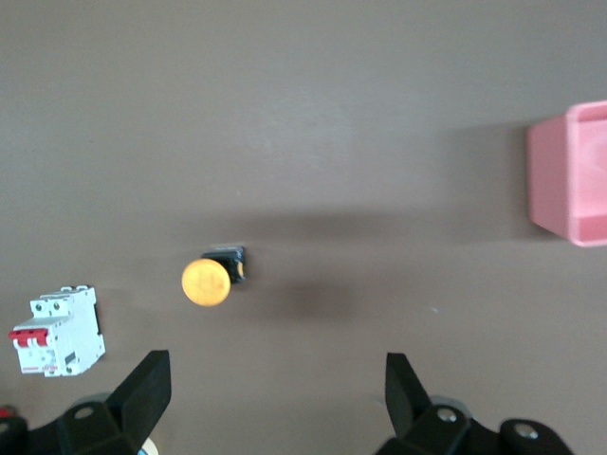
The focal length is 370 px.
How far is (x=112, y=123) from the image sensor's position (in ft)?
1.17

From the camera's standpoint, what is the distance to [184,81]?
34.8 cm

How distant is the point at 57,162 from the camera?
1.192ft

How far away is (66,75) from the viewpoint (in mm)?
350

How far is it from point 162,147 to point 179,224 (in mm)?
77

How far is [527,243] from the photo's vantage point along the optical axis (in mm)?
359

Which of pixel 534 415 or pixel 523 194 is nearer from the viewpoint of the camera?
pixel 523 194

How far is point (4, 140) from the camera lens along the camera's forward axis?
36.2 cm

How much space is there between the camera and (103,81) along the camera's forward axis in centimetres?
35.0

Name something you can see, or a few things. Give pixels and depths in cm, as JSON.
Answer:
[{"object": "button", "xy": [207, 281], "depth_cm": 29.4}]

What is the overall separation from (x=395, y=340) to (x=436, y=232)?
0.12m

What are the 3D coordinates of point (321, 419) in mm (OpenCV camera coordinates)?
(16, 207, 396)

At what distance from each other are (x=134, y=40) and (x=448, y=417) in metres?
0.39

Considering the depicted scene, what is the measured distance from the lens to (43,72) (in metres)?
0.35

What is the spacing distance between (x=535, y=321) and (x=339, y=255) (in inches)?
8.36

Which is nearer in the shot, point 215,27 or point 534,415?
point 215,27

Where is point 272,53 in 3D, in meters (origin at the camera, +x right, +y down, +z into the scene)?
(-0.031, -0.164, 0.341)

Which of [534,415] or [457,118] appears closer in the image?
[457,118]
